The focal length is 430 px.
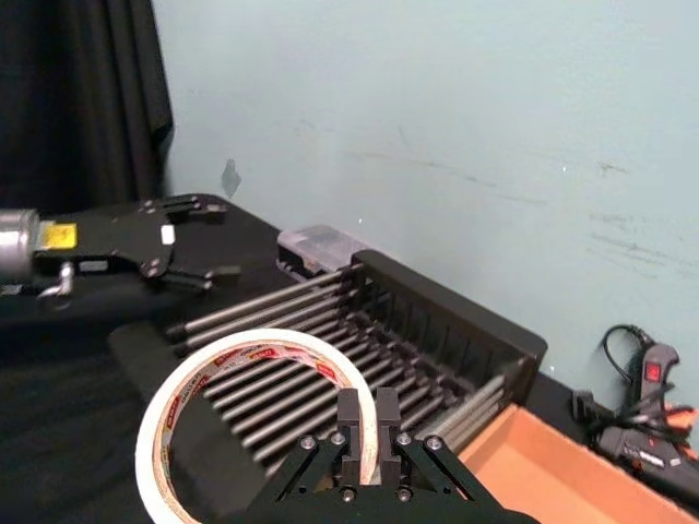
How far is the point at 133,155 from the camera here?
0.928m

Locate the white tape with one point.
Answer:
(164,419)

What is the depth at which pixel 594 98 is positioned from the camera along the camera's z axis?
35.5cm

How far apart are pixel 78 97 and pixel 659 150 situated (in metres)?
1.000

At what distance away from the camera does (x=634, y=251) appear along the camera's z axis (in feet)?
1.188

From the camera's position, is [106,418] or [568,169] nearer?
[106,418]

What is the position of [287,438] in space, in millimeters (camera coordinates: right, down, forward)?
(-50, 133, 335)

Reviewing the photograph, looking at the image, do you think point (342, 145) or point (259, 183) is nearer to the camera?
point (342, 145)

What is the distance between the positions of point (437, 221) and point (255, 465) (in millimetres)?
356

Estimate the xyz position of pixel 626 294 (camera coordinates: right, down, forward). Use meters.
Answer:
(0.241, 0.023, 0.375)

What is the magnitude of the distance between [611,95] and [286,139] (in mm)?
454

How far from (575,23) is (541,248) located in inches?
7.72

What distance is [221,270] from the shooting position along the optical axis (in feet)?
1.171

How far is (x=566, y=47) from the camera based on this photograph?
36.1cm

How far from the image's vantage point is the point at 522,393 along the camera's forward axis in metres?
0.346

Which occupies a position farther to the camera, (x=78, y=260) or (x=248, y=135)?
(x=248, y=135)

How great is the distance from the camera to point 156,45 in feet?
2.908

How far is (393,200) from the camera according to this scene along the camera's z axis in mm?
546
